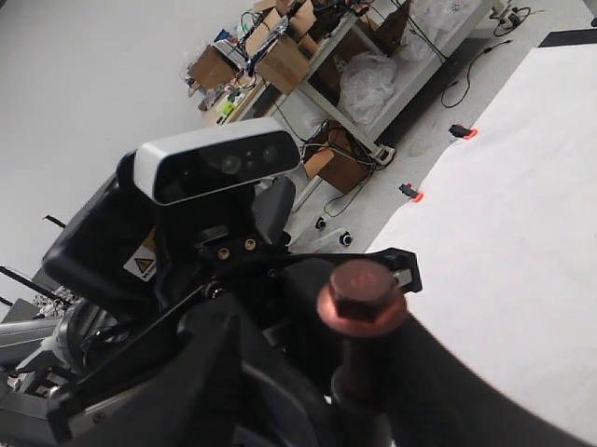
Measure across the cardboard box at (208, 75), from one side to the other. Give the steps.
Actual size ≈ 25.0 cm
Edges: (201, 85), (223, 58)
Size in the image = √((223 - 201)² + (85 - 58)²) = 35 px
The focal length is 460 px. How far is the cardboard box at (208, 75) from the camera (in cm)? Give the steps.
Distance from the camera = focal length · actual size / size in the image = 460 · 25.0 / 35 = 328.6 cm
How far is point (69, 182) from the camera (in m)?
3.489
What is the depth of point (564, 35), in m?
0.671
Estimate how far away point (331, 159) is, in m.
2.352
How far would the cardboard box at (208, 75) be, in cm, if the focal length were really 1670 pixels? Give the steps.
Distance from the camera = focal length · actual size / size in the image = 1670 · 25.0 / 35 = 1192.9 cm
